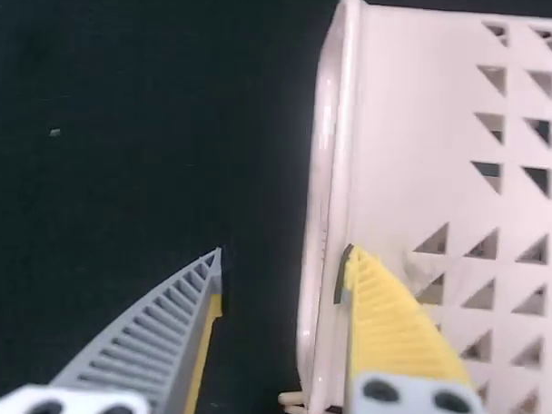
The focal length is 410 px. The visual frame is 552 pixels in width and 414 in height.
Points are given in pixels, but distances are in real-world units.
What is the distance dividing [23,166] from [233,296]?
10.7 centimetres

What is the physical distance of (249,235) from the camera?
18.5 centimetres

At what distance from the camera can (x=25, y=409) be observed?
0.069 metres

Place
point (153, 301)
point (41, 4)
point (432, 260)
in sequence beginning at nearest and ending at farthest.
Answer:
1. point (153, 301)
2. point (432, 260)
3. point (41, 4)

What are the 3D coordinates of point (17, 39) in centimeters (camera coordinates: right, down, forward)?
(-11.3, -7.3, 17.7)

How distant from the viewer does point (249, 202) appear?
0.608ft

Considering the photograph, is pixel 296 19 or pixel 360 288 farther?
pixel 296 19

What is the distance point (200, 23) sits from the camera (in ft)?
0.608

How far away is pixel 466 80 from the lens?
14.6cm

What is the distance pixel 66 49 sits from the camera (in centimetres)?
17.9

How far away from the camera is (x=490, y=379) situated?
0.460ft

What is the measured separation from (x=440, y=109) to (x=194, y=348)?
11.2 centimetres

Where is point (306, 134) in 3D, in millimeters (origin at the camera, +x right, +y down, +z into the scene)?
(14, -33, 189)

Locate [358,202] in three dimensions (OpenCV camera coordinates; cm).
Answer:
(2.8, -0.1, 14.4)

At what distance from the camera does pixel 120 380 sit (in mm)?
81

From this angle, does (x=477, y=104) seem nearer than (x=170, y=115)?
Yes

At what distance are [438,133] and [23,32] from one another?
0.178 metres

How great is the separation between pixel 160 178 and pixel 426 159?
0.361ft

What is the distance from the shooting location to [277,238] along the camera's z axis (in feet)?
0.610

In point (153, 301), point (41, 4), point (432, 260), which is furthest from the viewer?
point (41, 4)

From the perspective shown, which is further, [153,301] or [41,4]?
[41,4]

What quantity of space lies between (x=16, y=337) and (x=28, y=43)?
0.416ft

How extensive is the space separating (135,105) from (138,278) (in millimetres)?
76
